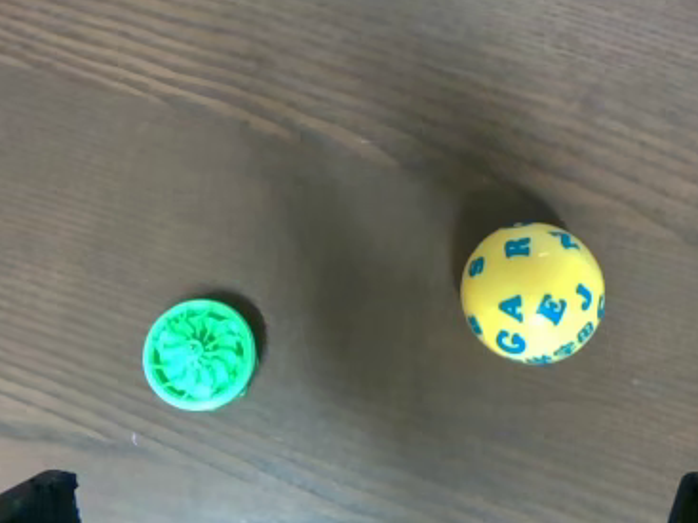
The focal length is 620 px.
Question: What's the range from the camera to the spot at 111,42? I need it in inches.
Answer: Approximately 14.3 in

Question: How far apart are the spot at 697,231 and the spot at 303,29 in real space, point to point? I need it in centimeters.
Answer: Approximately 25.1 cm

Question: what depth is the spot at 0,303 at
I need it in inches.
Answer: Approximately 12.5 in

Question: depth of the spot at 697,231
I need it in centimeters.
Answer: Approximately 33.5 cm

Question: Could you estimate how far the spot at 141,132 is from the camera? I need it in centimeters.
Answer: Approximately 34.6 cm

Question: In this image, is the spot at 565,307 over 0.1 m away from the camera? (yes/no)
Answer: Yes

